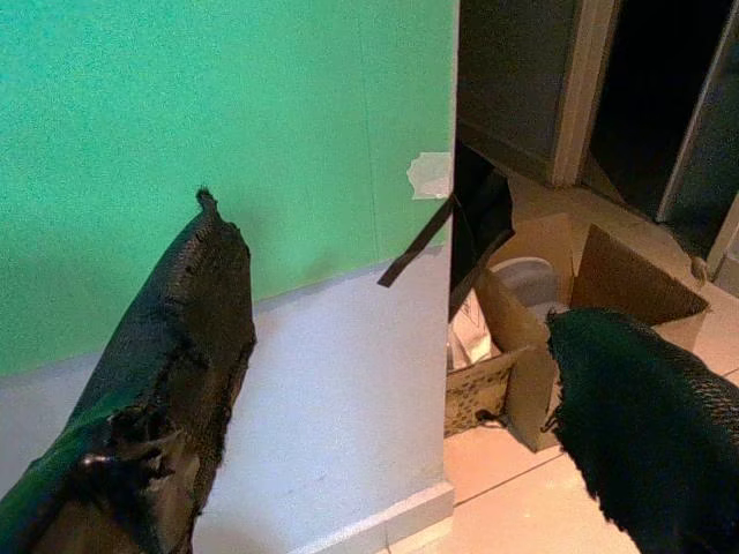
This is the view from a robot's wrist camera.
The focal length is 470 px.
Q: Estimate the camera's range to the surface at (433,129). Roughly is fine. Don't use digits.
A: Thirty-eight centimetres.
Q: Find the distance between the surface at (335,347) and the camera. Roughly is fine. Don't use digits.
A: Forty-eight centimetres.
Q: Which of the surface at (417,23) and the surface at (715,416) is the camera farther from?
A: The surface at (417,23).
